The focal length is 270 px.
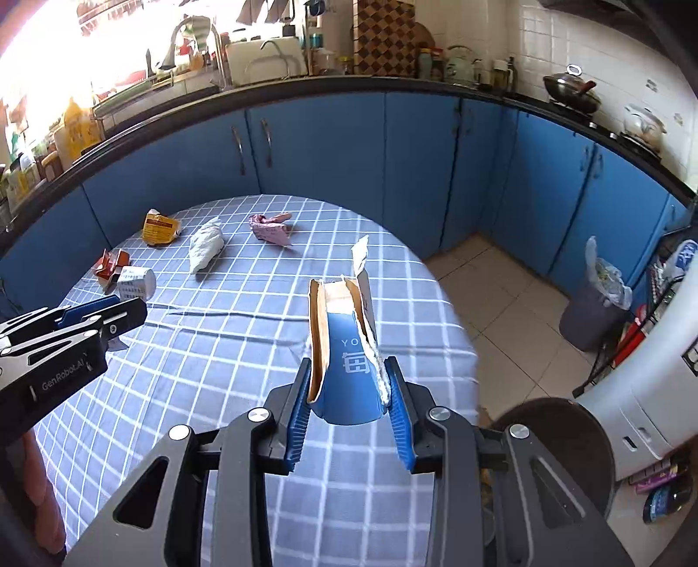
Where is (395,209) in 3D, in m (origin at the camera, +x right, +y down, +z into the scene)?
(0.158, -0.294, 0.872)

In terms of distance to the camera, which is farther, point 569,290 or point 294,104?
point 569,290

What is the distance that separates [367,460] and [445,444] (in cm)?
10.5

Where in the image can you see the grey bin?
(590, 309)

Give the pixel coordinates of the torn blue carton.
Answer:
(345, 344)

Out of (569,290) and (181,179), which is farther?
(569,290)

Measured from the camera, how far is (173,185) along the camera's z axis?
431 millimetres

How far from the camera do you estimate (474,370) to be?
18.4 centimetres

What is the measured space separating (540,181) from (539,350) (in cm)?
72.5

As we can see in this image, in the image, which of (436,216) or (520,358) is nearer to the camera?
(520,358)

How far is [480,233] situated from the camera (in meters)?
1.331

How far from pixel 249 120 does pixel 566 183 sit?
1.173 metres

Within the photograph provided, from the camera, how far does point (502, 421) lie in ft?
0.702

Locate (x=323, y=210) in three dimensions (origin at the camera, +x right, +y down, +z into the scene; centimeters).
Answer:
(-3.4, -11.7, 35.2)

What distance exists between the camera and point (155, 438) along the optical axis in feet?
0.477

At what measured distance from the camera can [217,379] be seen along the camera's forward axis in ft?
0.607

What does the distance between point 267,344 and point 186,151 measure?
462mm

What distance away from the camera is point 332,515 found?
0.120m

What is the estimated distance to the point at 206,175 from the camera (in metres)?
0.465
